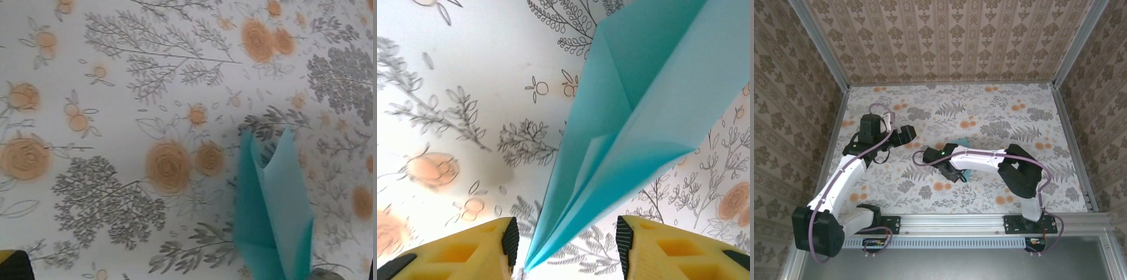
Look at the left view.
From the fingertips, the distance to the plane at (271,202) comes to 0.278 meters.
